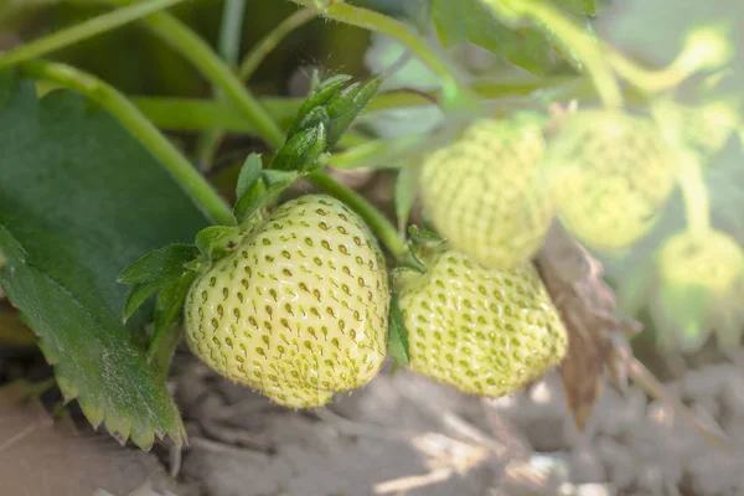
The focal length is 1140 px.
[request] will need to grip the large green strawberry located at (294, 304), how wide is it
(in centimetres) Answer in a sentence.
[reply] The width across the large green strawberry located at (294, 304) works out to 2.7 cm.
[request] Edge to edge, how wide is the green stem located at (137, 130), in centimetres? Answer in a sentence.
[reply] The true width of the green stem located at (137, 130) is 0.3 cm.
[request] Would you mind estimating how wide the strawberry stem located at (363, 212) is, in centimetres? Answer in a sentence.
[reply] The breadth of the strawberry stem located at (363, 212) is about 0.2 cm.
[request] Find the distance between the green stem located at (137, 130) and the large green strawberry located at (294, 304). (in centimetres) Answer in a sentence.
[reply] A string stretched from the green stem located at (137, 130) to the large green strawberry located at (294, 304) would measure 4.6 cm.
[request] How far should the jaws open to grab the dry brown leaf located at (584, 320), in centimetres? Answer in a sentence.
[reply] The span of the dry brown leaf located at (584, 320) from edge to edge is 1.2 cm.
